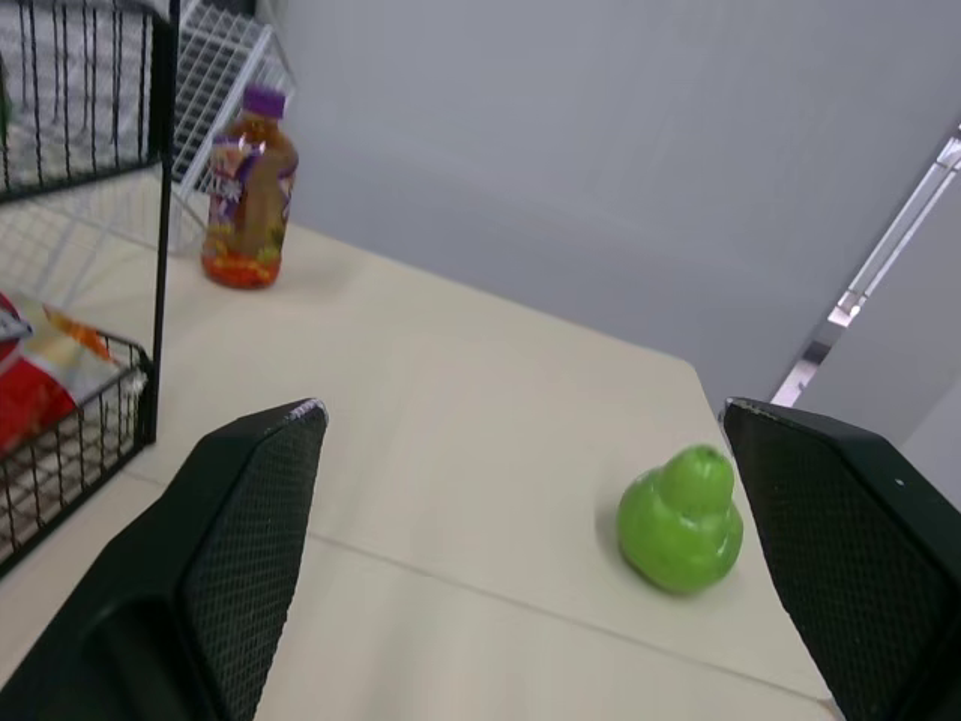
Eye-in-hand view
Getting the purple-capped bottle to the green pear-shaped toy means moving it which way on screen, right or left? Right
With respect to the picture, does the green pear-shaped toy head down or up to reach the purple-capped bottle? Up
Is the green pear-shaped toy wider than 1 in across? Yep
